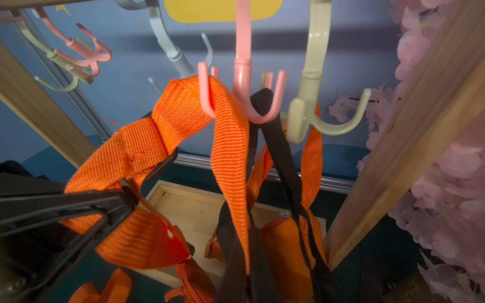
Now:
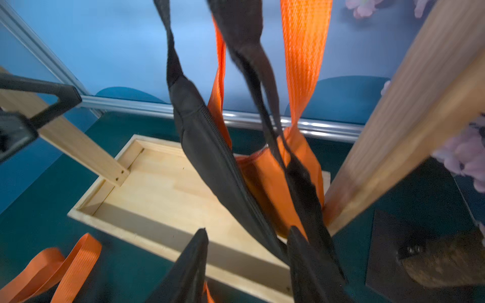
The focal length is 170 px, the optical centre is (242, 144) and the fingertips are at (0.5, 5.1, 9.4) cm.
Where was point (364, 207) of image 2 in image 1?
[349, 252]
